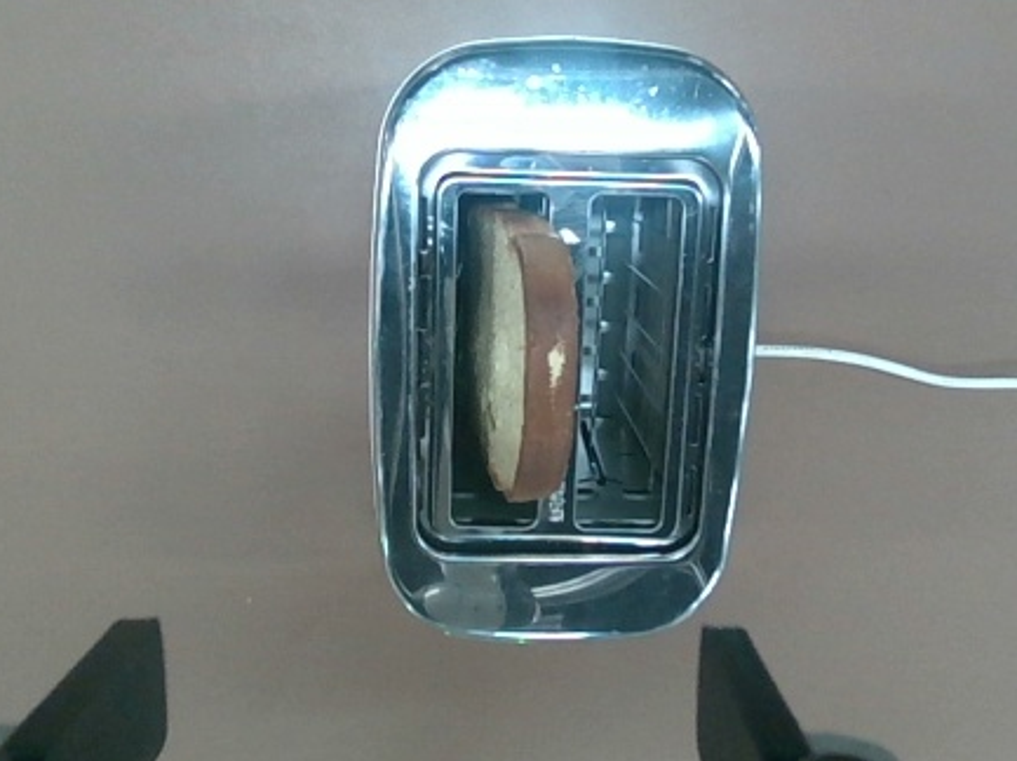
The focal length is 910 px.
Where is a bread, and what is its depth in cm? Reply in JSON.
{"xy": [524, 330], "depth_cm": 31.0}
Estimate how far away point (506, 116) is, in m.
0.342
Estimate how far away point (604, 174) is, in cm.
34.7
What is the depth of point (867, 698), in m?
0.597
